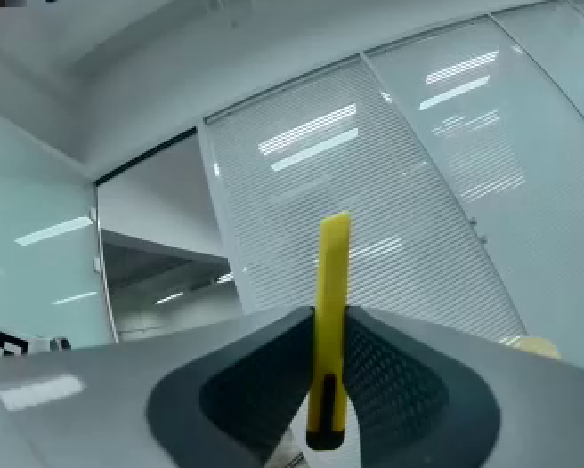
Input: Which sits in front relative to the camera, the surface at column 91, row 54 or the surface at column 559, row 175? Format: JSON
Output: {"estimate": "surface at column 559, row 175"}
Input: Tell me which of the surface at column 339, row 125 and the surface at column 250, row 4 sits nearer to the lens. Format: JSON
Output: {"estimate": "surface at column 339, row 125"}
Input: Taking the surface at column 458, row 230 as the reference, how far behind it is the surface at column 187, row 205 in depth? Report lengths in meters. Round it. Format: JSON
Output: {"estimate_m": 0.7}
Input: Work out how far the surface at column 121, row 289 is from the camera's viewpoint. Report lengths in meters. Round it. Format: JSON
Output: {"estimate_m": 2.3}
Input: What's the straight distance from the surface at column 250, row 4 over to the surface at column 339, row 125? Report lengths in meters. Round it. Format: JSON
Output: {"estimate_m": 1.6}
